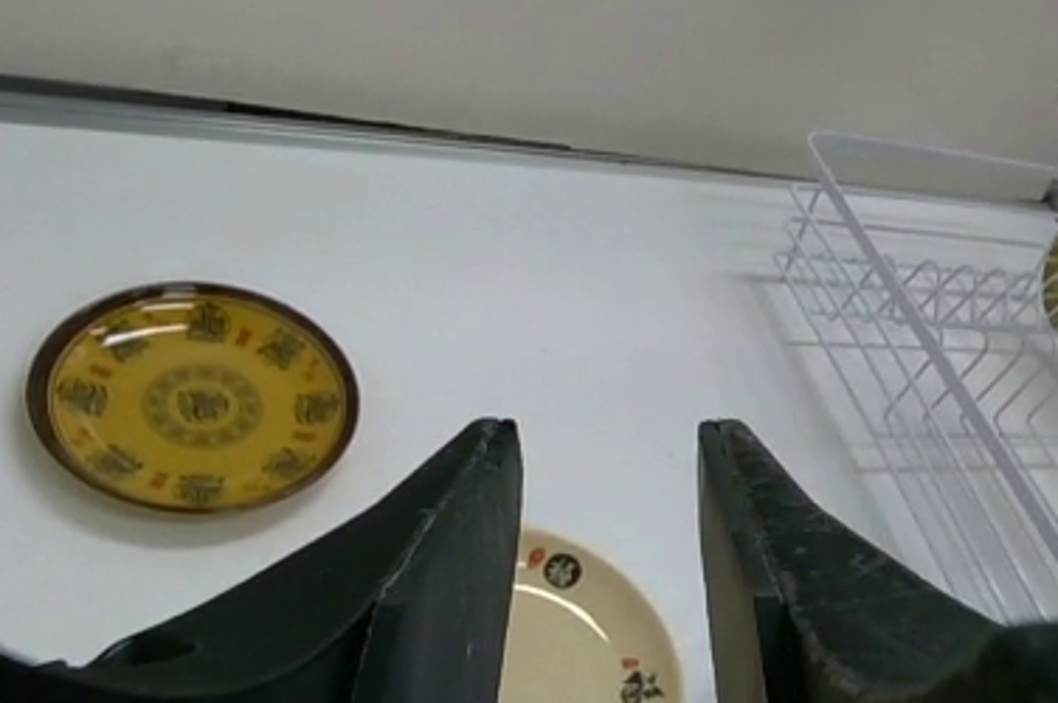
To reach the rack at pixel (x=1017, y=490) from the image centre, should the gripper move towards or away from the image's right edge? towards
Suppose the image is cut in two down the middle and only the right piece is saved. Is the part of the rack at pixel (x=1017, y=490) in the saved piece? yes
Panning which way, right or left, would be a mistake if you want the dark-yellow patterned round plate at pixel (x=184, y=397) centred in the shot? right
